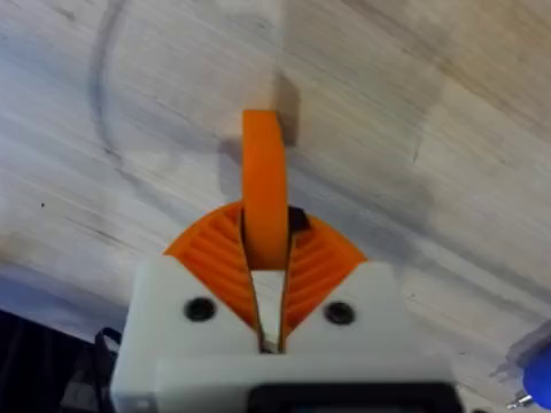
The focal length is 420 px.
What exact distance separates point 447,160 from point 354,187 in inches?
2.21

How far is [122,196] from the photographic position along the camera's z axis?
263 millimetres

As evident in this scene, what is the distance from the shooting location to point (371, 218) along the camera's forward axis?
0.901 feet

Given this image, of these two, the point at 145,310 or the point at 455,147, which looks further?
the point at 455,147

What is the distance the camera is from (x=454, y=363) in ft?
1.176

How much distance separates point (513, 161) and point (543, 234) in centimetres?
6.6

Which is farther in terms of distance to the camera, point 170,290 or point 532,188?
point 532,188

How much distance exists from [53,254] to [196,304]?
0.646ft

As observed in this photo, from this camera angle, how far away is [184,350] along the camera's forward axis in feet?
0.393

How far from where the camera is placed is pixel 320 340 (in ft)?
0.409

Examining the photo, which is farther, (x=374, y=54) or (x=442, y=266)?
(x=442, y=266)

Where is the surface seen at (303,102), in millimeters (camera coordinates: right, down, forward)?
(15, -57, 231)

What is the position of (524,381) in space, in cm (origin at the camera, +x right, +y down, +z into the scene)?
(19.7, 13.9, 34.2)

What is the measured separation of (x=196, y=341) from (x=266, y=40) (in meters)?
0.154

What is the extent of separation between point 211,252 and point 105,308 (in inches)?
7.65

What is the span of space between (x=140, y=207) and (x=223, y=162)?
64mm

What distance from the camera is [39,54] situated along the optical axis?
214mm

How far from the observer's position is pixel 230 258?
0.544ft

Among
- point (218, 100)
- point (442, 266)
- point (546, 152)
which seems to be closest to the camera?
point (218, 100)

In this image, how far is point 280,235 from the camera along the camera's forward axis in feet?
0.589

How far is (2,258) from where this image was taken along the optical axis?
0.291 meters

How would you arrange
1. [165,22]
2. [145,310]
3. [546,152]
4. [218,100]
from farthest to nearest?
[546,152]
[218,100]
[165,22]
[145,310]

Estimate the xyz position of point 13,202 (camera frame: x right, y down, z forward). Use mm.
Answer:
(-169, -3, 265)
